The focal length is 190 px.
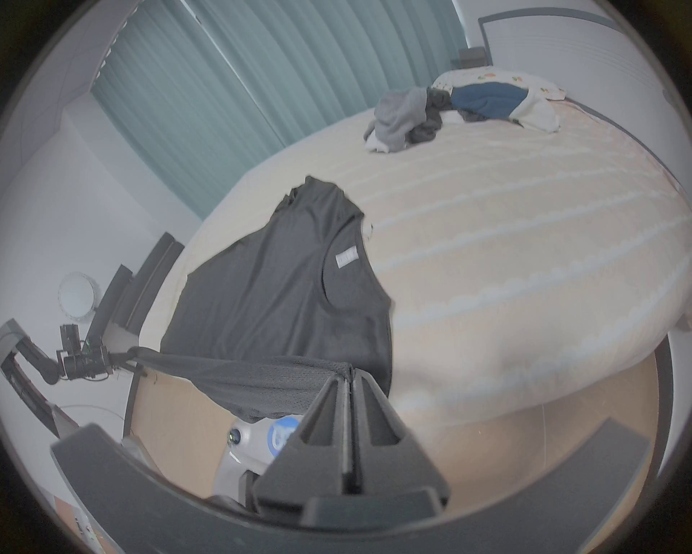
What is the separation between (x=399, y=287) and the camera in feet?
0.667

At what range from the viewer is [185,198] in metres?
1.919

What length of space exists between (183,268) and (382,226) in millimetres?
858

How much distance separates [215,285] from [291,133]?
5.153 feet

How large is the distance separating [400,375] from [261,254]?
0.335m

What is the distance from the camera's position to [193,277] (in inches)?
20.06

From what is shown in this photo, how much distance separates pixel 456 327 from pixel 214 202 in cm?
274.8

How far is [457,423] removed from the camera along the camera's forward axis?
0.117 m

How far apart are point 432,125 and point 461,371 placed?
533mm

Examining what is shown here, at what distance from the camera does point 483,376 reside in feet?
0.404

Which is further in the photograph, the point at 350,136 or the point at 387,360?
the point at 350,136

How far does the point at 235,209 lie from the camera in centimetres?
74.7

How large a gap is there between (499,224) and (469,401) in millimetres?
199

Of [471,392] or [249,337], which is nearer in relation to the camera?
[471,392]

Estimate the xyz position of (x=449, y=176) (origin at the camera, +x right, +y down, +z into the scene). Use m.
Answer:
(0.176, -0.171, 0.268)

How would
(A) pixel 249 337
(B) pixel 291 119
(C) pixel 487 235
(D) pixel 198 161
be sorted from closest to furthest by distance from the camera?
(C) pixel 487 235, (A) pixel 249 337, (B) pixel 291 119, (D) pixel 198 161

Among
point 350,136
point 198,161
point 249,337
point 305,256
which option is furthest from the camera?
point 198,161

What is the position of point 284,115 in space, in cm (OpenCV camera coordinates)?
(-50.4, -133.7, 120.4)

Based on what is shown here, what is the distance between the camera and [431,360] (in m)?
0.149

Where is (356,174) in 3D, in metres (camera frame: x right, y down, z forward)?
(0.025, -0.239, 0.399)

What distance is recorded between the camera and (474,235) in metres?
0.194

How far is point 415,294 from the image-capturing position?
0.189 metres

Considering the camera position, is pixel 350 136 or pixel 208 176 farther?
pixel 208 176
